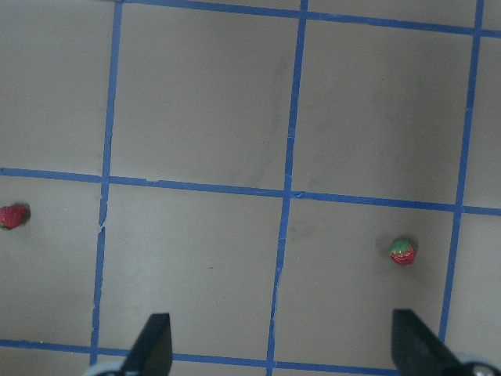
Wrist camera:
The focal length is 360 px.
To grasp the strawberry at (12,215), the jaws have to slide left.
Projected onto the approach axis, the distance from the fingertips to the strawberry at (12,215) comes to 29.9 centimetres.
